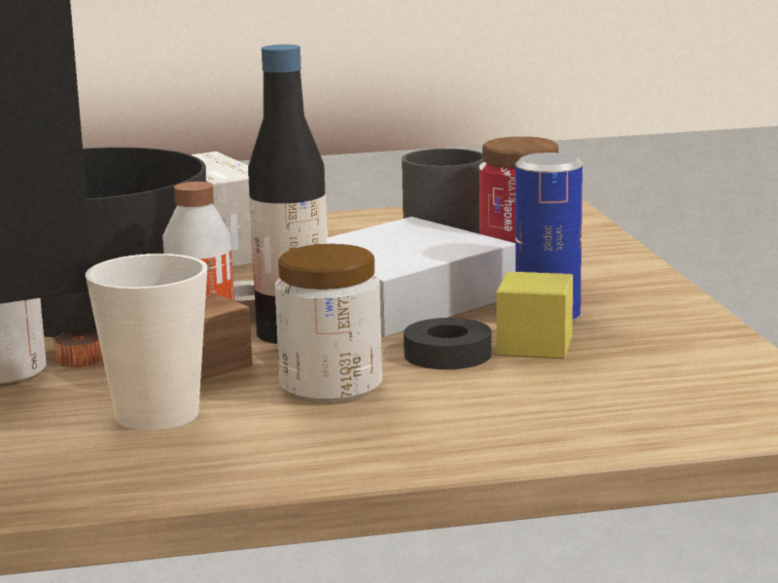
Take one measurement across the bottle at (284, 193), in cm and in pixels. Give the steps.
Actual size ≈ 5.9 cm
Opposite edges: (249, 195), (324, 192)
Size in pixels = √((324 - 249)² + (195 - 192)²) = 75 px
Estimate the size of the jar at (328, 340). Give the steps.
Actual size ≈ 11.6 cm
Opposite edges: (326, 244), (330, 402)
Size in pixels = √((330 - 326)² + (402 - 244)²) = 158 px
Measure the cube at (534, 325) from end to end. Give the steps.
Actual size ≈ 6.7 cm
Opposite edges: (534, 273), (534, 357)
Size in pixels = 357 - 273 = 84 px
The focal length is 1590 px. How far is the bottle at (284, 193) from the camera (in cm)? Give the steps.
Distance from the camera = focal length × actual size / size in pixels = 1590 × 5.9 / 75 = 125.1 cm
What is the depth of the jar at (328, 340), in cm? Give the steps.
Distance from the camera = focal length × actual size / size in pixels = 1590 × 11.6 / 158 = 116.7 cm
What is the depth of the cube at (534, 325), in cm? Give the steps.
Distance from the camera = focal length × actual size / size in pixels = 1590 × 6.7 / 84 = 126.8 cm
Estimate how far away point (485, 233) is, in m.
1.38
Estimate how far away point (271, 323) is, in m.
1.26
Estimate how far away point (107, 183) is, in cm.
144.6
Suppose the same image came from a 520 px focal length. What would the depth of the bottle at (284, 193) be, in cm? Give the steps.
Distance from the camera = focal length × actual size / size in pixels = 520 × 5.9 / 75 = 40.9 cm
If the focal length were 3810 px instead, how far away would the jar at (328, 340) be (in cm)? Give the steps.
Distance from the camera = focal length × actual size / size in pixels = 3810 × 11.6 / 158 = 279.7 cm
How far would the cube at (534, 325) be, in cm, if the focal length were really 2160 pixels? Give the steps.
Distance from the camera = focal length × actual size / size in pixels = 2160 × 6.7 / 84 = 172.3 cm
